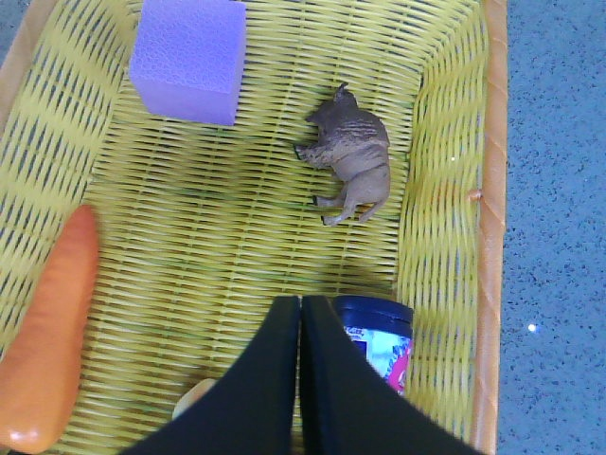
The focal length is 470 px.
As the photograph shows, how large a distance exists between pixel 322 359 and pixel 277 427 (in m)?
0.021

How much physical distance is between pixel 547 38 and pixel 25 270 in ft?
1.330

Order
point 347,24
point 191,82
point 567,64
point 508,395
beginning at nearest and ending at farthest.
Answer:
point 191,82
point 508,395
point 347,24
point 567,64

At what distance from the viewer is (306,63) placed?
0.344 m

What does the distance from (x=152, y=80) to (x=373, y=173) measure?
145mm

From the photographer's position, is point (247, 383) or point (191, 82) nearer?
point (247, 383)

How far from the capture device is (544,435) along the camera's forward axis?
0.292m

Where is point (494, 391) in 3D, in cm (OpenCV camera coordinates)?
(9.7, 8.8, 23.5)

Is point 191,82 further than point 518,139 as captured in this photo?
No

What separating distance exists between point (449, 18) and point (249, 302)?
9.26 inches

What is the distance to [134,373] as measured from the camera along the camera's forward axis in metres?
0.285

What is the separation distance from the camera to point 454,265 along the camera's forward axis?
0.270 metres

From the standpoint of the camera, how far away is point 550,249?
0.324 m

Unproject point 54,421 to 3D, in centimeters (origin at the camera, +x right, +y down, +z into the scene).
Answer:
(-12.8, 10.7, 24.5)

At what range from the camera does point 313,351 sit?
85 millimetres

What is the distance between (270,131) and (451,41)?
0.140m

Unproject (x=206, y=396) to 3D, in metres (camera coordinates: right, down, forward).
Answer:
(-0.014, 0.028, 0.072)

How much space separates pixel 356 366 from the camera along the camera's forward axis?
79mm

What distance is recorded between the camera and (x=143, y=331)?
11.51 inches

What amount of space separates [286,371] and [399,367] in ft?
0.624

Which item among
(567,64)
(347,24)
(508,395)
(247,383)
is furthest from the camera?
(567,64)

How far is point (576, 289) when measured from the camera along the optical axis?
0.317m
